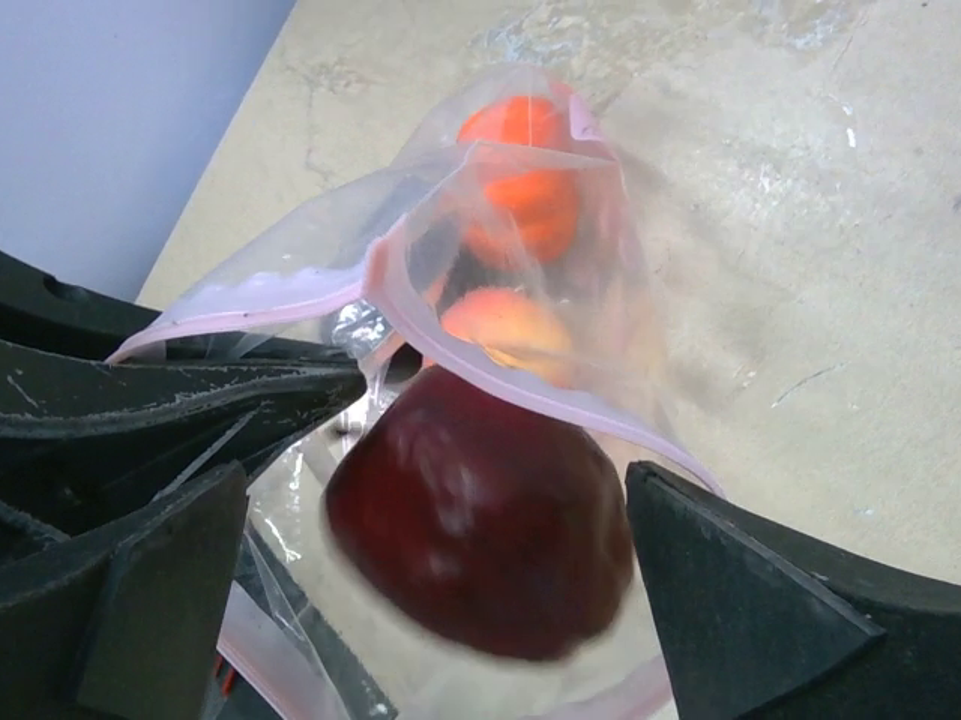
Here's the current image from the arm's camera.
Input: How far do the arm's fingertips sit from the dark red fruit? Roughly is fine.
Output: Looks like 1cm.
